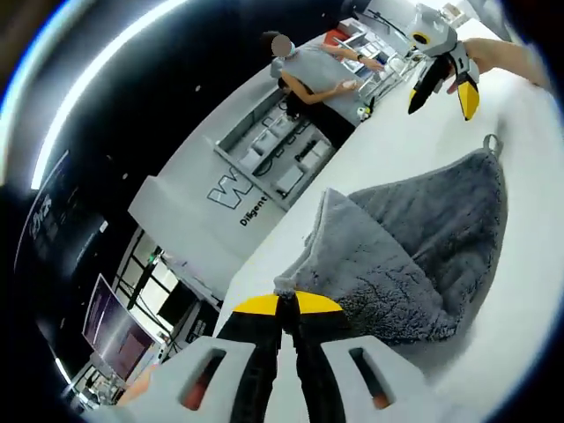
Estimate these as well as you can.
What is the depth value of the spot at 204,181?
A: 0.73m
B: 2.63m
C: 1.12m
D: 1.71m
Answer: B: 2.63m
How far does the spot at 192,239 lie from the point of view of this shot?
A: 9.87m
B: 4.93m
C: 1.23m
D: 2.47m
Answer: D: 2.47m
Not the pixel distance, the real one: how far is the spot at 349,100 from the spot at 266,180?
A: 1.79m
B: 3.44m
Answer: A: 1.79m
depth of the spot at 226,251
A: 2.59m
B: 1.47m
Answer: A: 2.59m
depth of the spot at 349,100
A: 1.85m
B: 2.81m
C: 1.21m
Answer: C: 1.21m
